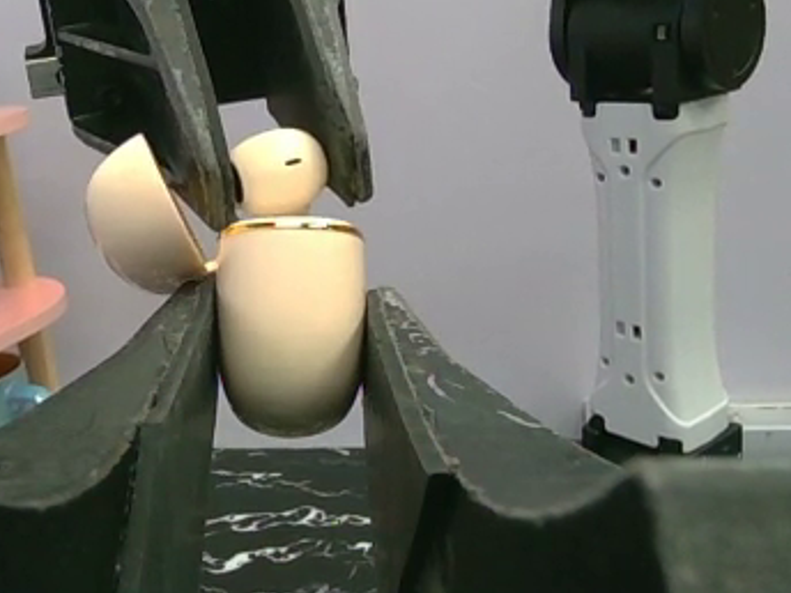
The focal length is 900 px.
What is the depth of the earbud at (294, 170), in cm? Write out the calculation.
Real size ≈ 1.6 cm
Opposite edges: (240, 181), (326, 165)
Apparent size = √((326 − 240)² + (181 − 165)²) = 87 px
Distance from the camera = focal length × real size / apparent size = 900 × 1.6 / 87 = 16.6 cm
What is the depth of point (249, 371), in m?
0.124
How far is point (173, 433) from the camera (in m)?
0.091
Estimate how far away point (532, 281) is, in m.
0.845
